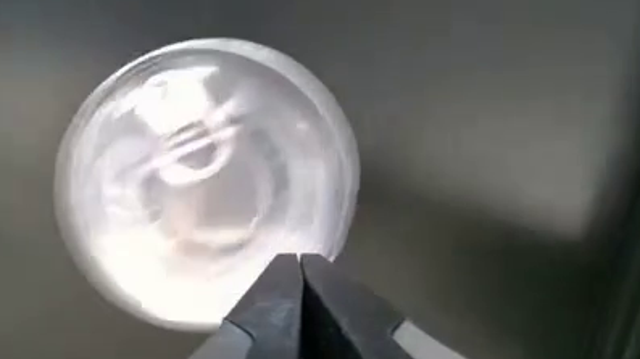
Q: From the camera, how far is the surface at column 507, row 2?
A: About 0.198 m.
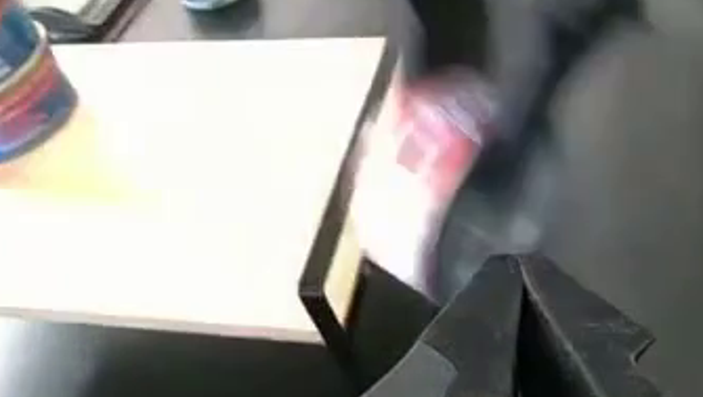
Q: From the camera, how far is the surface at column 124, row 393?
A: About 0.475 m.
